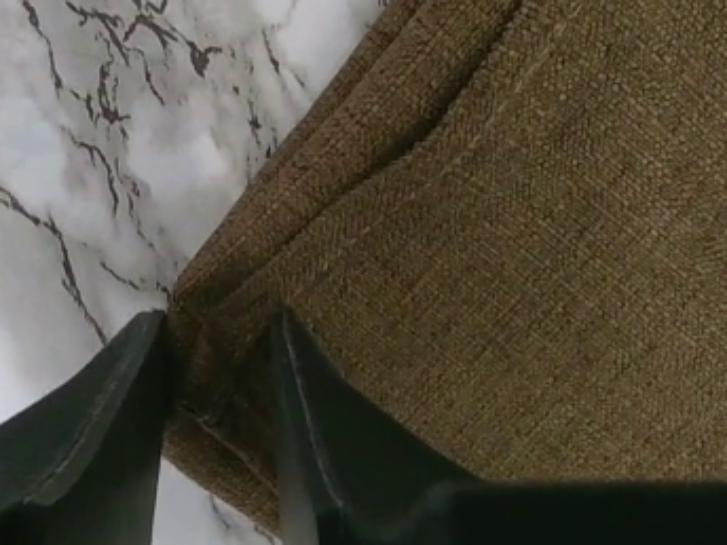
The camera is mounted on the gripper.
Distance of the surface at x=261, y=448 from the lens?
Options: 37.9 cm | 10.1 cm | 15.7 cm | 24.4 cm
-> 15.7 cm
camera to the surface at x=360, y=328 distance pls
Options: 15.2 cm | 8.5 cm
-> 15.2 cm
I'd like to know the distance between the surface at x=360, y=328 and the surface at x=518, y=17.
Options: 10.6 cm | 19.0 cm | 5.9 cm
-> 5.9 cm
Estimate the distance between the camera and the surface at x=518, y=17.
Options: 13.6 cm | 27.9 cm | 57.1 cm | 6.6 cm
-> 13.6 cm
How far away does the surface at x=499, y=155 sit from the point where this was shot?
Options: 14.3 cm | 7.1 cm
-> 14.3 cm
Find the depth of the surface at x=248, y=248.
Options: 9.7 cm | 14.6 cm
-> 14.6 cm
depth of the surface at x=400, y=24 relative to the surface at x=30, y=520, how much more
Options: 3.6 cm | 7.5 cm | 5.2 cm
-> 7.5 cm
